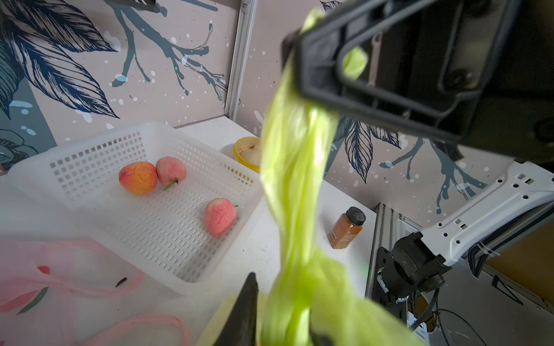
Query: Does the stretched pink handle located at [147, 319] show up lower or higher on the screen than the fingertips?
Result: Lower
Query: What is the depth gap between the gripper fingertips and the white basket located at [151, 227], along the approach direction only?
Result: 231 millimeters
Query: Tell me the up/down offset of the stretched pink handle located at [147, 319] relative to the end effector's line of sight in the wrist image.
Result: 225 millimeters down
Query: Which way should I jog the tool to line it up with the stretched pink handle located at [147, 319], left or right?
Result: Left
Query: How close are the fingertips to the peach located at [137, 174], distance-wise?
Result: 413 millimeters
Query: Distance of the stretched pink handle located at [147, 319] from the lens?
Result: 285 millimeters
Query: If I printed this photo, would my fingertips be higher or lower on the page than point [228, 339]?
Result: Higher
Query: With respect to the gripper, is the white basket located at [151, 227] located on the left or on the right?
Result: Left
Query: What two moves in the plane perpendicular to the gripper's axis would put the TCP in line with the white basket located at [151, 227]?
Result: 245 millimeters left and 181 millimeters down
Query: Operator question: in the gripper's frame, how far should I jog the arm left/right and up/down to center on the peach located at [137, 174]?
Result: 281 millimeters left and 100 millimeters down
